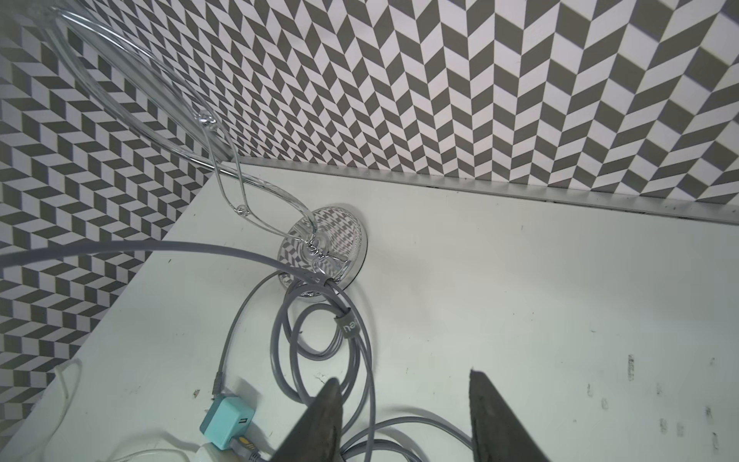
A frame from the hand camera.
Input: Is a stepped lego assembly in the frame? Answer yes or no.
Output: No.
Input: what's the real distance the spot at pixel (x=561, y=285) to the teal charger at (x=228, y=420)
I need it in m.
Output: 0.404 metres.
